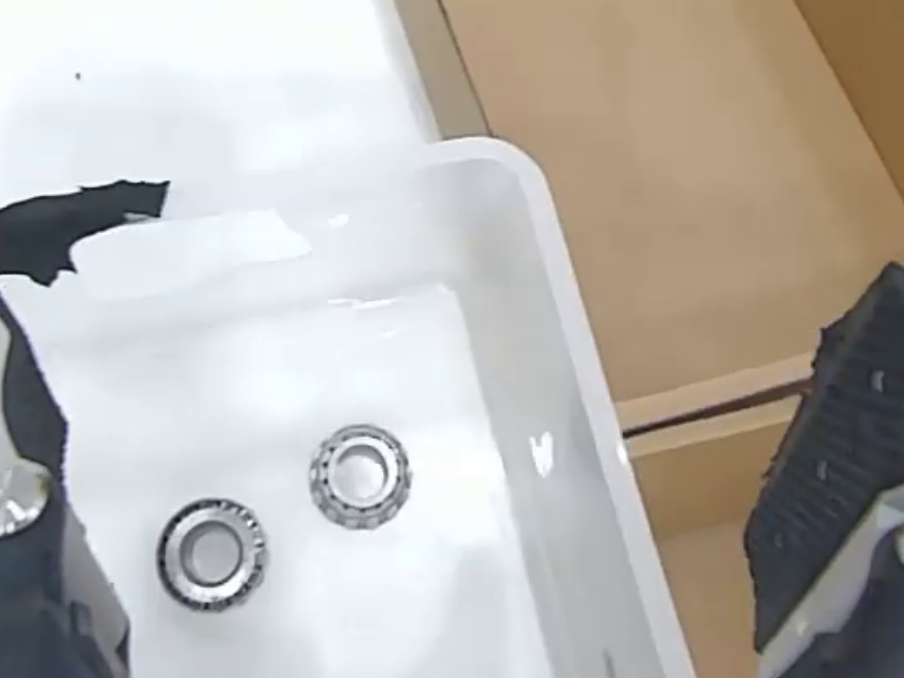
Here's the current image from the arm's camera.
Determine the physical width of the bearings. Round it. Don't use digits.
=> Four centimetres.
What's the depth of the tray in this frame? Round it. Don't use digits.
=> Twenty-nine centimetres.
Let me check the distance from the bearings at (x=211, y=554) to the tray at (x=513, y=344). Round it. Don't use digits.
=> Thirteen centimetres.
